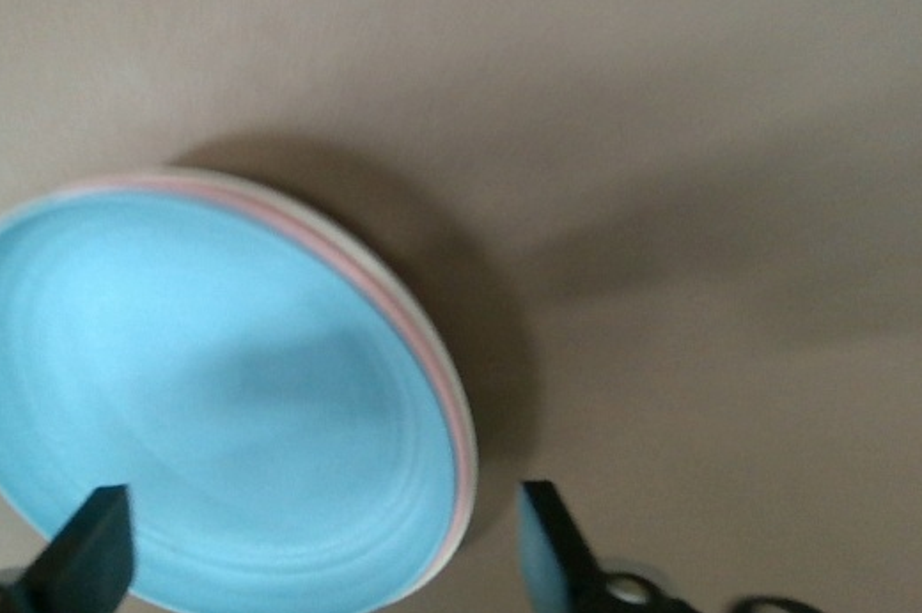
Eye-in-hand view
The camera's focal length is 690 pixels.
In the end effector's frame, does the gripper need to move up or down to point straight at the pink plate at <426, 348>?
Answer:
In the gripper frame, the vertical direction toward the pink plate at <426, 348> is up.
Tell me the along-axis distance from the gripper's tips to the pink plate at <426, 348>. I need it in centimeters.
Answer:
Estimated 4.3 cm.
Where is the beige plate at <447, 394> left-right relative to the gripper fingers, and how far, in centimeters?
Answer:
From here, 3.3 cm right.
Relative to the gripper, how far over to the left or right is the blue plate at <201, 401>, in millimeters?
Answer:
Roughly 54 mm left for the blue plate at <201, 401>.
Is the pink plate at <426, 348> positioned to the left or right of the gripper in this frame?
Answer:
I'm going with right.
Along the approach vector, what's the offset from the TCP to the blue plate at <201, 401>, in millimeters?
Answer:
I'd say 97 mm.
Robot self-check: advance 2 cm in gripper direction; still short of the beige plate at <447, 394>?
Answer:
Yes
